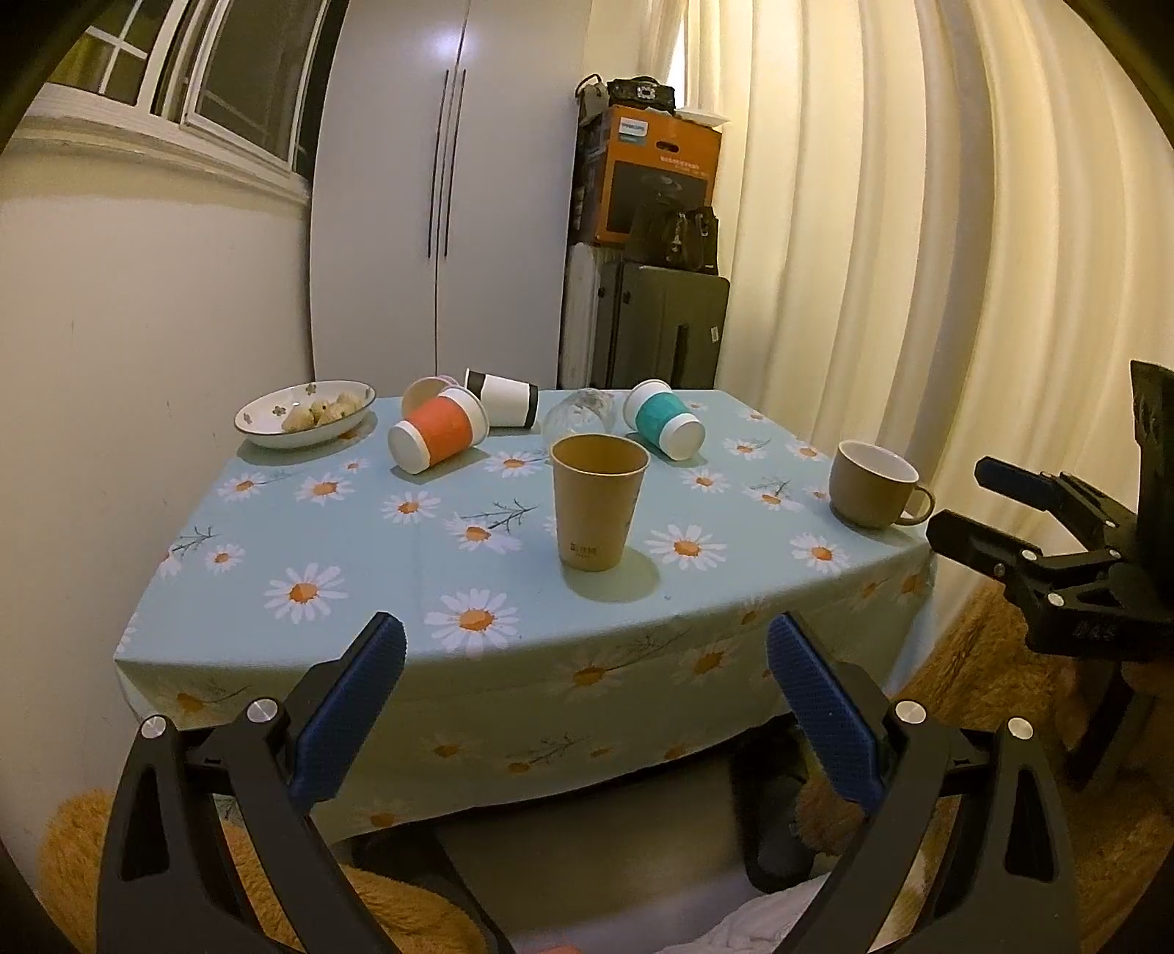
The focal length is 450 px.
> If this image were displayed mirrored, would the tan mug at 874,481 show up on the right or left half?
Left
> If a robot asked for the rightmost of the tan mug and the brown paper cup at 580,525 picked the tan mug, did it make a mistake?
No
